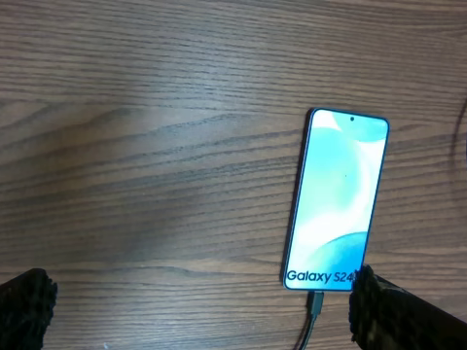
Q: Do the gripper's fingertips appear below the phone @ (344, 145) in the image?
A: yes
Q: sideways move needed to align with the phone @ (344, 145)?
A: 4.6 inches to the right
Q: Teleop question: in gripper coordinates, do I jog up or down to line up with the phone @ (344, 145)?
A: down
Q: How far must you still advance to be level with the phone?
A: 7.1 inches
